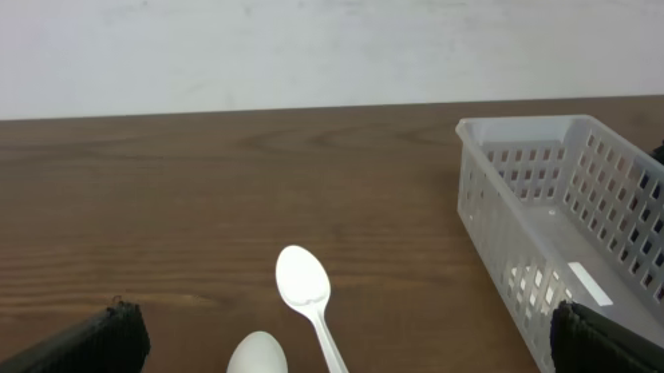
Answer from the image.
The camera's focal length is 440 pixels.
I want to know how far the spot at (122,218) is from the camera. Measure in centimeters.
Approx. 40.3 cm
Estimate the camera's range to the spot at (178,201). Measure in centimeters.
Approx. 42.7 cm
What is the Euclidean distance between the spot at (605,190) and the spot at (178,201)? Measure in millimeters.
Approx. 383 mm
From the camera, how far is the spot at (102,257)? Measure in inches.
Approx. 14.2 in
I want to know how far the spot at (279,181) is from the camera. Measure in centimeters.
Approx. 45.8 cm
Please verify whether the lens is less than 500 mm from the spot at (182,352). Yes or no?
Yes
